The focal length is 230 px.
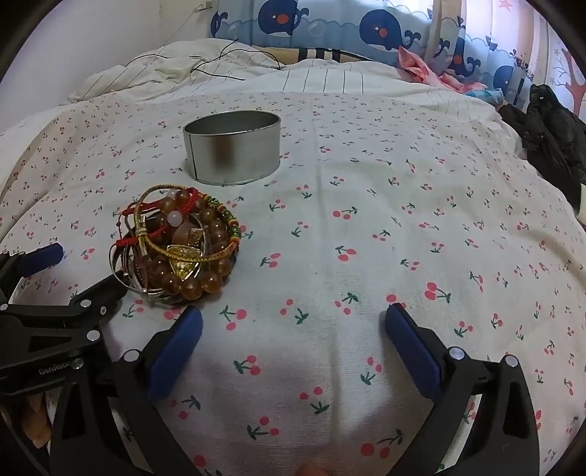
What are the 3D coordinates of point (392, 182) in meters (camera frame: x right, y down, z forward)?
(0.092, -0.059, 0.191)

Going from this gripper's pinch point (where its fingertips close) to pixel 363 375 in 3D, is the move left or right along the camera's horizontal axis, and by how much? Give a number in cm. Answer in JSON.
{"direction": "right", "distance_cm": 3.1}

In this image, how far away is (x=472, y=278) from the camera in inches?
4.77

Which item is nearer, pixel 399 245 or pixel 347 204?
pixel 399 245

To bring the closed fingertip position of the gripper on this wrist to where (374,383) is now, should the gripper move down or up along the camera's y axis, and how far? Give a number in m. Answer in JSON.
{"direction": "down", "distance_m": 0.026}

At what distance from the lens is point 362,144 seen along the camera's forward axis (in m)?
0.246

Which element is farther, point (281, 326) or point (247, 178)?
point (247, 178)

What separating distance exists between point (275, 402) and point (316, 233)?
0.110 meters

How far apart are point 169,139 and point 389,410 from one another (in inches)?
14.53

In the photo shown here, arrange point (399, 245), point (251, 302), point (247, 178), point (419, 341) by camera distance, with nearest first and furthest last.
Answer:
point (419, 341) → point (251, 302) → point (399, 245) → point (247, 178)

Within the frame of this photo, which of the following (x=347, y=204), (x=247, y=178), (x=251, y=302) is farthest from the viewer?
(x=247, y=178)

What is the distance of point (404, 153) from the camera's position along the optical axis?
0.227m

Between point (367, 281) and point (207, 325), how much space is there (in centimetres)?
9.3

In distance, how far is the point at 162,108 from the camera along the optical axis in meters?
0.416

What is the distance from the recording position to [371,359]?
9.3 centimetres

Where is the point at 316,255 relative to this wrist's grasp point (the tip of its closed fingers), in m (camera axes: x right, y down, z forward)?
(0.013, -0.030, 0.013)

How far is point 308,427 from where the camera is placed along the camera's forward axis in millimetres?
71

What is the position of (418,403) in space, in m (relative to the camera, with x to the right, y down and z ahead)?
(0.058, 0.073, 0.074)

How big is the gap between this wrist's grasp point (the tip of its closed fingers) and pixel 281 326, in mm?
23

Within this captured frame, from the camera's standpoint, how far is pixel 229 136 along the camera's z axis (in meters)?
0.168

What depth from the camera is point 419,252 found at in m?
0.144

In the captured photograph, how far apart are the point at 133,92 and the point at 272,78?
48.0cm

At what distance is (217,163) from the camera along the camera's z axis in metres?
0.183

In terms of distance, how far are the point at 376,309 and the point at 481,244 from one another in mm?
122

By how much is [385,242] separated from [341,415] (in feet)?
0.382

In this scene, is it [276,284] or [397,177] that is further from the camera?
[397,177]

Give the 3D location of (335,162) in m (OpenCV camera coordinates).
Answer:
(0.040, -0.082, 0.208)
